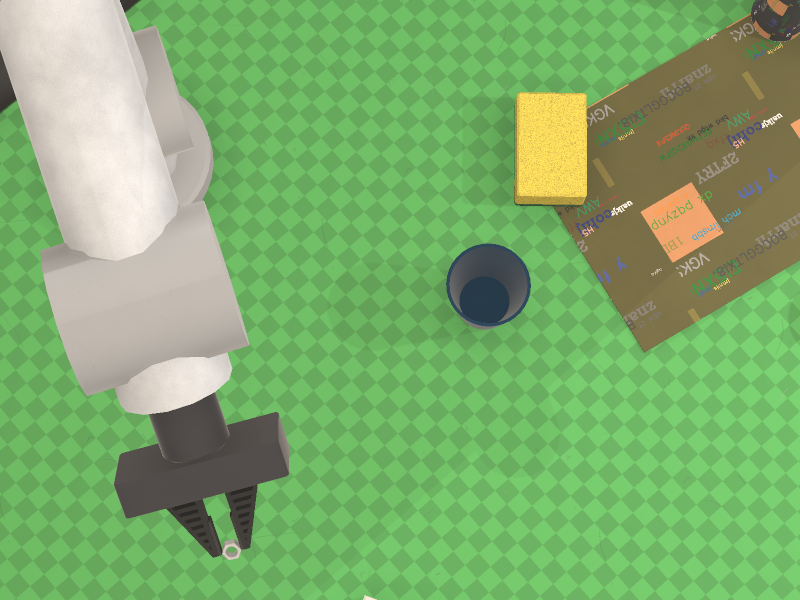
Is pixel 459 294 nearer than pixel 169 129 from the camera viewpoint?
No

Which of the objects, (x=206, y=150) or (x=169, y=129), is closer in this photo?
(x=169, y=129)

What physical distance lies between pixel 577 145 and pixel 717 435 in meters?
0.294

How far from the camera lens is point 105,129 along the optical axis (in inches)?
47.65

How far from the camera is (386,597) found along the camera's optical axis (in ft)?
5.323

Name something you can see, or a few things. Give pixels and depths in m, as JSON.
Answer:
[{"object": "cup", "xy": [488, 285], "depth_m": 1.673}]

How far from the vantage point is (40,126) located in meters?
1.217

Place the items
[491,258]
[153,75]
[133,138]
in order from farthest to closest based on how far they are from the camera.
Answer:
[491,258] > [153,75] > [133,138]

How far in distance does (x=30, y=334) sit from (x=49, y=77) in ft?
1.669

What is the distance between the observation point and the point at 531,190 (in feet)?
5.420

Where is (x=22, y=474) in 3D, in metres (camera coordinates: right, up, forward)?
(-0.342, -0.158, 1.643)

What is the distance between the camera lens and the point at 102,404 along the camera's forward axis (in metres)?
1.655

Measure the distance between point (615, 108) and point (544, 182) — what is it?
116mm

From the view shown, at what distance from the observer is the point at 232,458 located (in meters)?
1.284

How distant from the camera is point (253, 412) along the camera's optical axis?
1.654 meters

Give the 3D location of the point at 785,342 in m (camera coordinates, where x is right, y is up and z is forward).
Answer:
(0.354, -0.039, 1.668)

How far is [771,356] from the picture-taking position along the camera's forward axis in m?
1.665

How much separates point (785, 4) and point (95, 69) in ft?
2.299
